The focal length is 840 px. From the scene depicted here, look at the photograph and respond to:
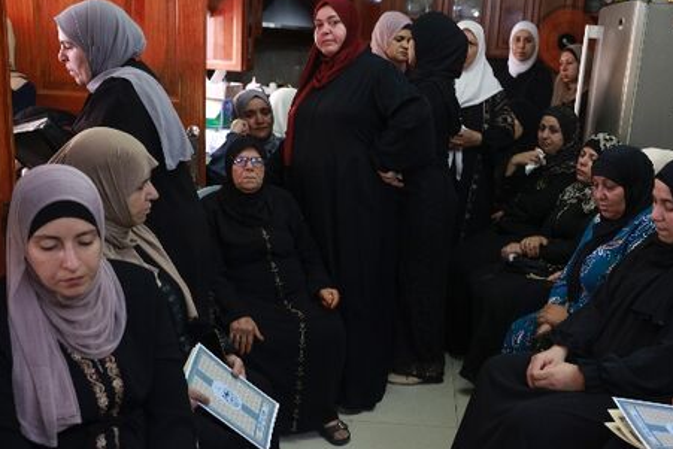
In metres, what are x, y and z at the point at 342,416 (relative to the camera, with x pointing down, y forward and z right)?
(0.78, 3.35, 0.02)

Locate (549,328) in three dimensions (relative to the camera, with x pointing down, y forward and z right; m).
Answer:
(0.36, 2.81, 0.73)

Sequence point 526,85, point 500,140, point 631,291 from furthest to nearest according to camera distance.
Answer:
point 526,85, point 500,140, point 631,291

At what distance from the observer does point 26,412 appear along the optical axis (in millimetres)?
1582

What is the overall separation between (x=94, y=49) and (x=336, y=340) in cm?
128

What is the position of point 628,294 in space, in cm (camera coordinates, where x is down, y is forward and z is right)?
(20, 237, 85)

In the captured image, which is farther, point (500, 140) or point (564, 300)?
point (500, 140)

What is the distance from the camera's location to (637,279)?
236 centimetres

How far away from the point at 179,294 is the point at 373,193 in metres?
1.28

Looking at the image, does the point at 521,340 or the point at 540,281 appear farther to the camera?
the point at 540,281

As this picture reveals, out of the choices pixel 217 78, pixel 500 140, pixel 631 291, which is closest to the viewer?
pixel 631 291

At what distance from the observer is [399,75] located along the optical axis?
134 inches

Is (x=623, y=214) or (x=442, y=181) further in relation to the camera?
(x=442, y=181)

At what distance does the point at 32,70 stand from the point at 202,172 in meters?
0.87

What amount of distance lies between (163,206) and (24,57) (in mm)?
1697

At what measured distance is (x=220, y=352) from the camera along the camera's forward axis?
8.23ft

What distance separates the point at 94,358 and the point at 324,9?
2042mm

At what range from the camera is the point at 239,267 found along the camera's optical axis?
122 inches

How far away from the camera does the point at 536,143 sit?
14.7 feet

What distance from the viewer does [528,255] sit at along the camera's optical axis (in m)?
3.73

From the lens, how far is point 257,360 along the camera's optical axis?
2.96 m

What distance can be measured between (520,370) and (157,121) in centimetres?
138

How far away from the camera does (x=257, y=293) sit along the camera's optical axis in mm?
3117
